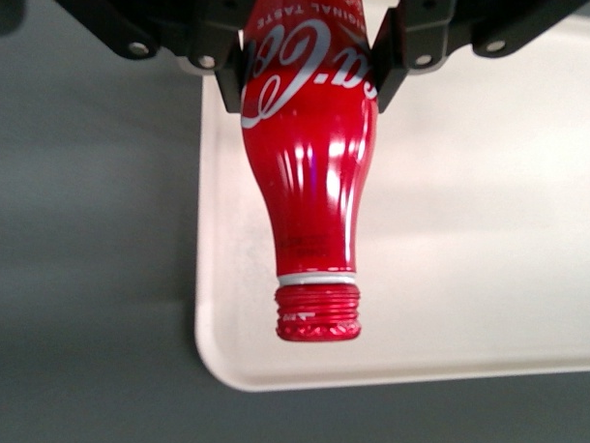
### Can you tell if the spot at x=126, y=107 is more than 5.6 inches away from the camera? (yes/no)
yes

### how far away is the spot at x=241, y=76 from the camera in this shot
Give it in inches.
5.1

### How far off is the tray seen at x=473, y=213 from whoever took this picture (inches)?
10.9

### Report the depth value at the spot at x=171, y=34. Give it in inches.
3.9

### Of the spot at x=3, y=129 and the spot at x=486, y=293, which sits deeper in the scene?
spot at x=486, y=293

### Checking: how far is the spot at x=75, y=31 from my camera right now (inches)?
9.2

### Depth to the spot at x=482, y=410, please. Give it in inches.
10.1

